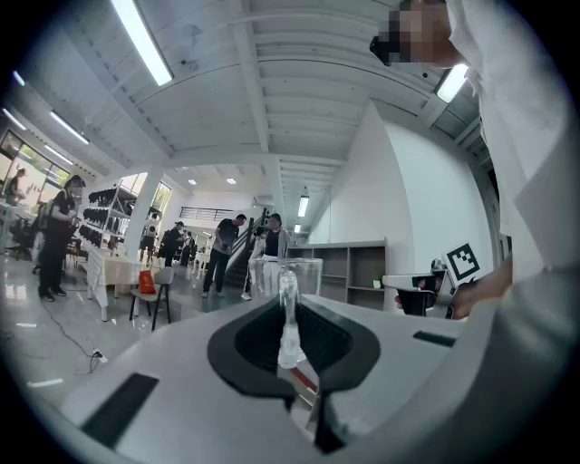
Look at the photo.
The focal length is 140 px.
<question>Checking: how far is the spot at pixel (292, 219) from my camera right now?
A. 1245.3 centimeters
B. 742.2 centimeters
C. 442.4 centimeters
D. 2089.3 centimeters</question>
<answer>C.</answer>
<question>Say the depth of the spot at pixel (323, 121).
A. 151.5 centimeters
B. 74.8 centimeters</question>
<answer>A.</answer>
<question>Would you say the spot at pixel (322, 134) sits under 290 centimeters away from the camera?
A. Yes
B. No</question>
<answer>A.</answer>
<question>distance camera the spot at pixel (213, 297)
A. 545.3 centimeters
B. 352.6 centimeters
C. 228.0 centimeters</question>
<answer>C.</answer>
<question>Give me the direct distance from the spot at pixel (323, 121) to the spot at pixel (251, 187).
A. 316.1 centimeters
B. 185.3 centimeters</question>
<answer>A.</answer>
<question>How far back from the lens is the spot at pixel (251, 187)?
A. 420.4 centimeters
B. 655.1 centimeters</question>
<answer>A.</answer>
